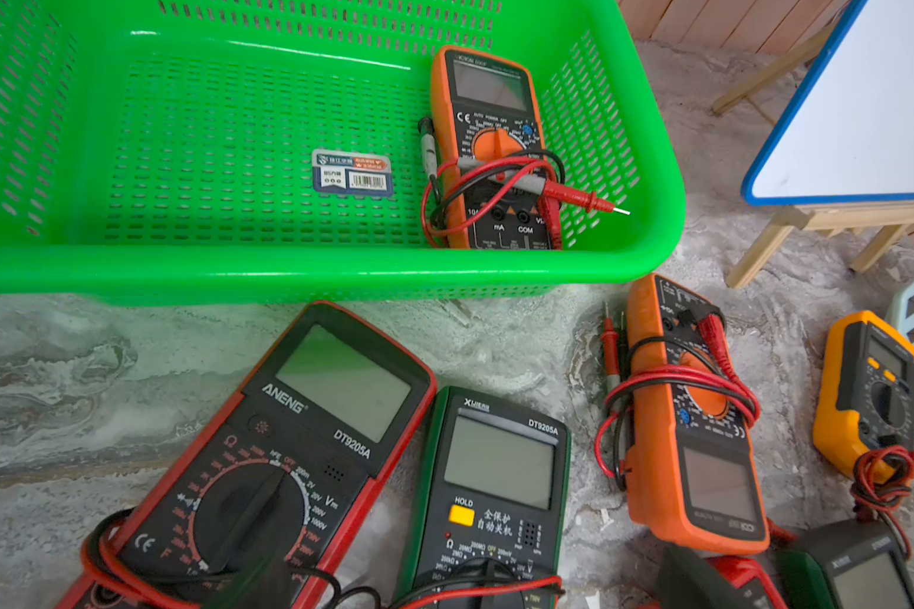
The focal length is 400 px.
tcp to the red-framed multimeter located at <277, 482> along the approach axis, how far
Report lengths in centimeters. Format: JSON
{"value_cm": 7.1}
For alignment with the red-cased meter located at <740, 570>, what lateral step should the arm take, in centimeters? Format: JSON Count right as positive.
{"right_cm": 14.9}
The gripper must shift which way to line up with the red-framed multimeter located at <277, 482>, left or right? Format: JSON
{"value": "left"}
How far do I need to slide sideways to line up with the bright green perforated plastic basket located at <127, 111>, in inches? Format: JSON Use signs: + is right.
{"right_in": -8.7}
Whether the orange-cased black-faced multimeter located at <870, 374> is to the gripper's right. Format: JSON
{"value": true}
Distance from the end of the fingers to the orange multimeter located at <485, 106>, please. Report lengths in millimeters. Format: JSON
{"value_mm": 281}
